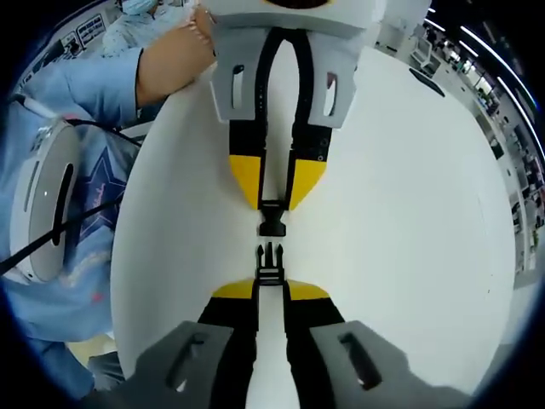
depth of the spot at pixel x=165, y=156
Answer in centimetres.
16.2 centimetres

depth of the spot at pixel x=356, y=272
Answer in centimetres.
13.1 centimetres

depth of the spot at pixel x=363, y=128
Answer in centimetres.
18.7 centimetres

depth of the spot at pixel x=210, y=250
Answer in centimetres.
13.3 centimetres

